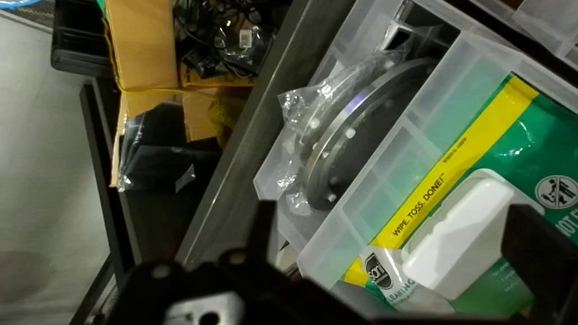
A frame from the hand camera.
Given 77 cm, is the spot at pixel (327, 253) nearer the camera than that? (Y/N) Y
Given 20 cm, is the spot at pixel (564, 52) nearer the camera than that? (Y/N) N
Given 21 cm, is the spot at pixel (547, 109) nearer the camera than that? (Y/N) N
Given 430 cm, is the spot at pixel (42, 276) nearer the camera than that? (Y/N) Y
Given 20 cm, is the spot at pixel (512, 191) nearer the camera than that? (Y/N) N
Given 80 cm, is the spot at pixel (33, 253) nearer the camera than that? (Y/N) N
